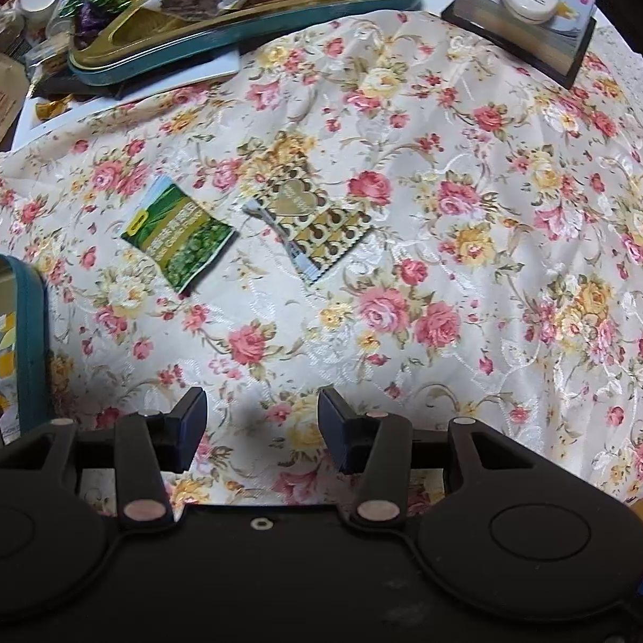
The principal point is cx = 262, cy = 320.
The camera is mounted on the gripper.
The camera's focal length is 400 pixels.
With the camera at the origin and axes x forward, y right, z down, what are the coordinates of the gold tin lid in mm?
(256, -169, -6)
